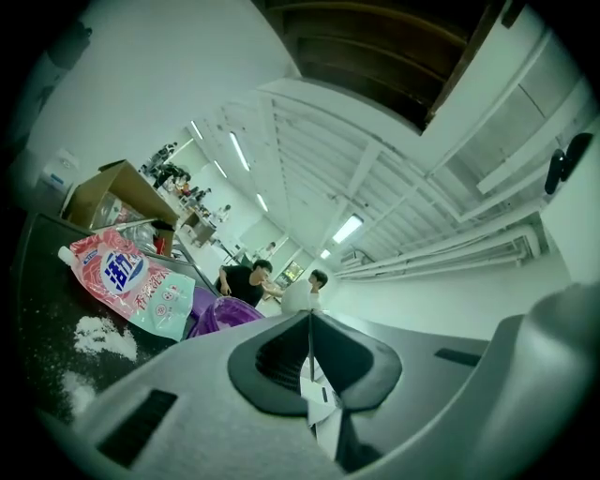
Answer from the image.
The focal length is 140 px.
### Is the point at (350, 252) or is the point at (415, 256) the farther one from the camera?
the point at (350, 252)

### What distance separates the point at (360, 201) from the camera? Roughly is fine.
2.1 metres

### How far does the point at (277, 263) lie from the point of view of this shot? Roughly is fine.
5.2 metres

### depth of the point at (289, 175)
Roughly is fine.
3.1 metres

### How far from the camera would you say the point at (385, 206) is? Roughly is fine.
1.8 metres

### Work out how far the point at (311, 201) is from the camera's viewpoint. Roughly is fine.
3.3 metres

